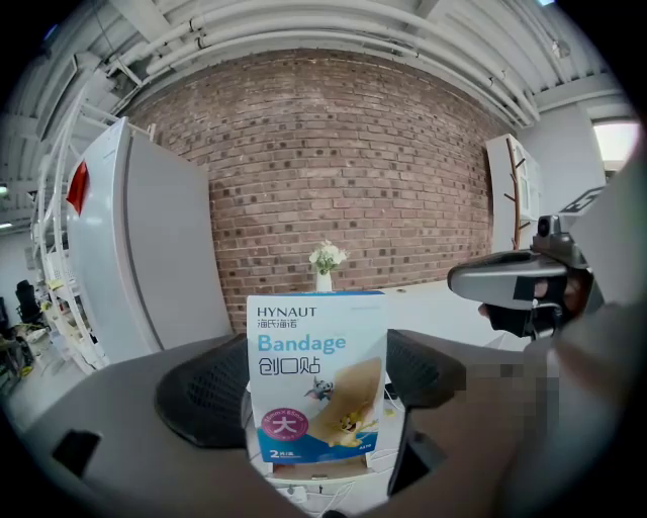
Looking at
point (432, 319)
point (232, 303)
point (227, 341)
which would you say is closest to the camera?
point (227, 341)

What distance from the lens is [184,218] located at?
0.510 metres

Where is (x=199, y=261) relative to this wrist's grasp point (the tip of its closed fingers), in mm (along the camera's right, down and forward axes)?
(-589, -39, 508)

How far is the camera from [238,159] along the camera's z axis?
0.727 metres

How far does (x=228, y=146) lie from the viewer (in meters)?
0.702

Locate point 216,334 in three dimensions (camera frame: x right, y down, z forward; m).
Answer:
(-0.562, 0.408, 0.679)

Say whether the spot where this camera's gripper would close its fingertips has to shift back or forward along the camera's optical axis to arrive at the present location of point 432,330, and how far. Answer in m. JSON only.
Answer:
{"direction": "forward", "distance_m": 0.386}

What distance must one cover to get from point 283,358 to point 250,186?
36.03 inches

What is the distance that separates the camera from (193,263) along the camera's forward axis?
572mm

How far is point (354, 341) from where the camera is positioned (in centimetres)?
8.2

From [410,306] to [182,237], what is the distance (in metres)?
1.105

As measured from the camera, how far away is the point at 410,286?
924 mm

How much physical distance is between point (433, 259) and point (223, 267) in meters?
1.402

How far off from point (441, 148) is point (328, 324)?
1.407 meters

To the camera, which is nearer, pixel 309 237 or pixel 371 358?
pixel 371 358

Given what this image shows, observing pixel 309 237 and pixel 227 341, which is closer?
pixel 227 341

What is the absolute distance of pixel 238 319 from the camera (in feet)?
3.032

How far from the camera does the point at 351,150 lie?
769 mm

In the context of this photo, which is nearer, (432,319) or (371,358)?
(371,358)

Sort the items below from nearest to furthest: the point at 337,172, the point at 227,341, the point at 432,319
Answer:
the point at 227,341 < the point at 432,319 < the point at 337,172

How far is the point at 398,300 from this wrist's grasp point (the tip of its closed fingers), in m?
0.792

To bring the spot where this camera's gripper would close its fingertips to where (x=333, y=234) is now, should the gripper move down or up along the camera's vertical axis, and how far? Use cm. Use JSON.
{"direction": "up", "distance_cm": 19.3}

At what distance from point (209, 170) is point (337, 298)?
3.551 feet

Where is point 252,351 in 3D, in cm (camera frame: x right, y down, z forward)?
(-3.8, 5.1, 7.2)

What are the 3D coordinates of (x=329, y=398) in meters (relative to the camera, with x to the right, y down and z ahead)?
(0.004, 0.080, 0.070)

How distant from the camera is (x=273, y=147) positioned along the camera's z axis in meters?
0.731

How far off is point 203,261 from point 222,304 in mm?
297
